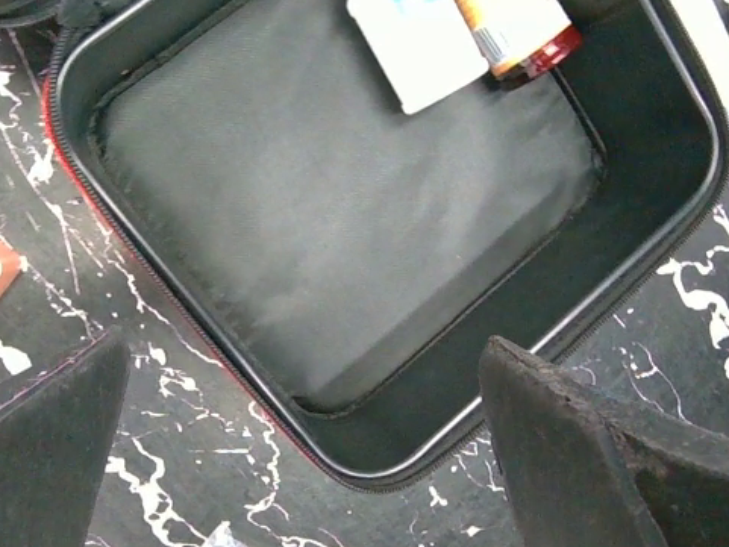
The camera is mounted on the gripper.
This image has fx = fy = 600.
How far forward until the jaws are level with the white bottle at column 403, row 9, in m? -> About 0.19 meters.
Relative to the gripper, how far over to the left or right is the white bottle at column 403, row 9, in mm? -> 46 millimeters right.
